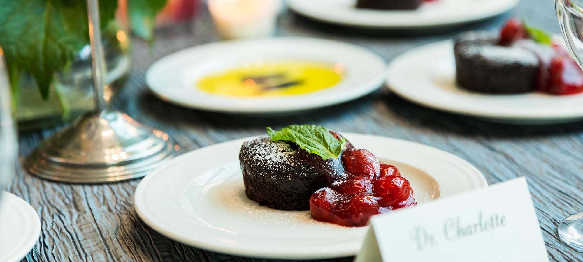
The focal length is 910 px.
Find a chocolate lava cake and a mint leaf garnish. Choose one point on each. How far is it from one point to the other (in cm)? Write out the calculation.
Chocolate lava cake: pixel (282, 173), depth: about 55.4 cm
Mint leaf garnish: pixel (310, 139), depth: about 55.2 cm
Offset across the image: about 2.7 cm
Depth offset = 55.4 - 55.2 = 0.2 cm
Total distance = sqrt(offset across the image^2 + depth offset^2) = sqrt(2.7^2 + 0.2^2) = 2.7 cm
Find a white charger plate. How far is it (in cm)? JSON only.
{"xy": [271, 232], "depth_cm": 51.7}
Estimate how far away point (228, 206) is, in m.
0.558
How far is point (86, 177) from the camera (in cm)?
63.4
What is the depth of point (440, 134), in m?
0.716
